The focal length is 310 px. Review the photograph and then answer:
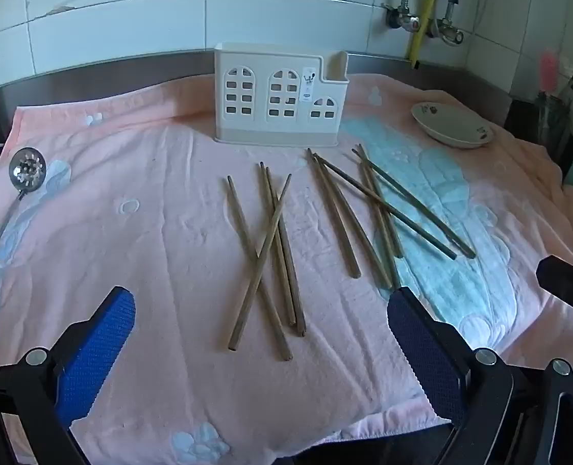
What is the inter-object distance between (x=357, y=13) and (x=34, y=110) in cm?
64.3

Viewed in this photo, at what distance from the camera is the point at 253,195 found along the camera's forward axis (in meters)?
0.367

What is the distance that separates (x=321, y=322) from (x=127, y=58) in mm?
499

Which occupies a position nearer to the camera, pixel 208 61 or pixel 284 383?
pixel 284 383

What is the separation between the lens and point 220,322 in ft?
0.807

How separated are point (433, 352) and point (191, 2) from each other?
1.853ft

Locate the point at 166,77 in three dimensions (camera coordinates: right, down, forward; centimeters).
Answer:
(-20.5, -26.4, 46.4)

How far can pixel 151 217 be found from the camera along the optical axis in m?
0.320

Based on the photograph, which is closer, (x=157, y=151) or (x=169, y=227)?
(x=169, y=227)

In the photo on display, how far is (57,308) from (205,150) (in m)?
0.295

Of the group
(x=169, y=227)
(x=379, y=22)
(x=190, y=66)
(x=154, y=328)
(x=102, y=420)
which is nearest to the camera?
(x=102, y=420)

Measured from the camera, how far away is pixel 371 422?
27.3 cm

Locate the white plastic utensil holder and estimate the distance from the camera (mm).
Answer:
(275, 98), 409 mm

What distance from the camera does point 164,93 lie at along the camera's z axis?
0.462 m

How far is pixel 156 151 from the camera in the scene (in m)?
0.416

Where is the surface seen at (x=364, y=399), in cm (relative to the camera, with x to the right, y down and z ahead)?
(6.0, 12.8, 21.0)

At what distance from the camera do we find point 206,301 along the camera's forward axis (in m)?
0.258

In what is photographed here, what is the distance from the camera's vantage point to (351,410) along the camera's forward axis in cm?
20.5
